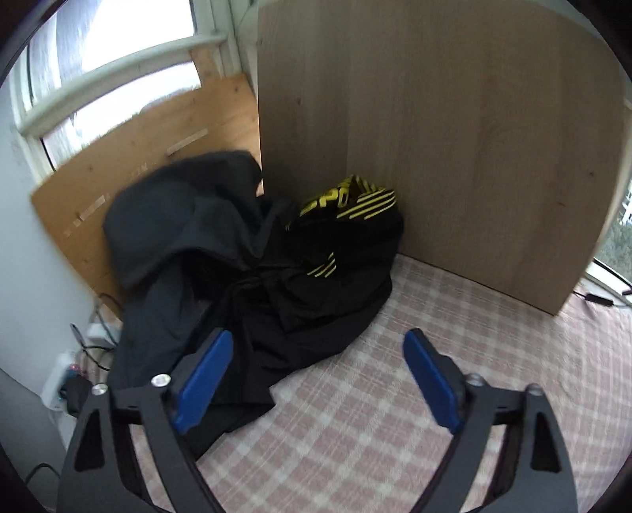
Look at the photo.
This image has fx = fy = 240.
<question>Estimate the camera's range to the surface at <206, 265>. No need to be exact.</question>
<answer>0.27 metres</answer>
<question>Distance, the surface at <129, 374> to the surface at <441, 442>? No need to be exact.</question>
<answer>0.34 metres</answer>
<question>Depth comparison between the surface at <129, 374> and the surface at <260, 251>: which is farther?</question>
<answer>The surface at <260, 251></answer>
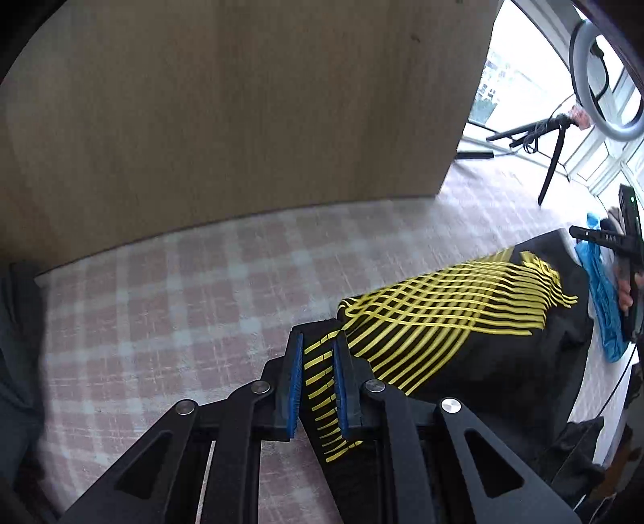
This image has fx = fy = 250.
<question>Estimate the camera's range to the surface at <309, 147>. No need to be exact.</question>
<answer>0.14 metres</answer>
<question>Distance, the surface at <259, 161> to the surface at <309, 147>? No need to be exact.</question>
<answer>0.03 metres</answer>
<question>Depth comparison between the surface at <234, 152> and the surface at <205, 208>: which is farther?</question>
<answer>The surface at <205, 208></answer>
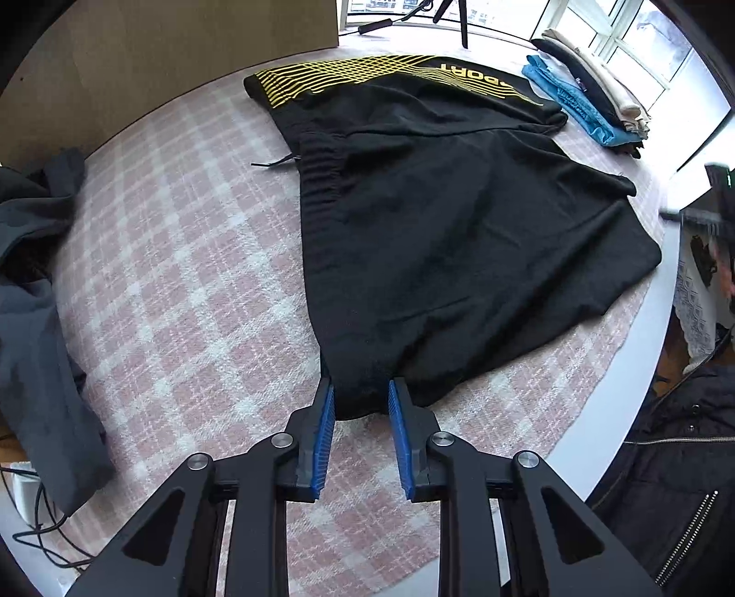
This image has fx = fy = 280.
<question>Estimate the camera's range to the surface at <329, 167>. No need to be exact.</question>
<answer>0.18 metres</answer>
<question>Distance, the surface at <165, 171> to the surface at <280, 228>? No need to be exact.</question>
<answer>0.14 metres</answer>
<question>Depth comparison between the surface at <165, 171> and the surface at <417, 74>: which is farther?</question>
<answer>The surface at <417, 74></answer>
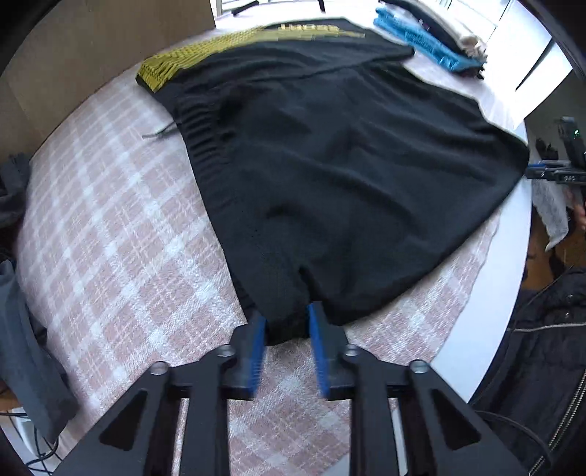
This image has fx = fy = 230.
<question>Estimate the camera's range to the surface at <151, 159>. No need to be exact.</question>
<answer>0.16 metres</answer>
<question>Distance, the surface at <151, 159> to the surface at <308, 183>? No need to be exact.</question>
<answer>0.14 metres</answer>
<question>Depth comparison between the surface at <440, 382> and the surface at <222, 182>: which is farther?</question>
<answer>The surface at <222, 182></answer>
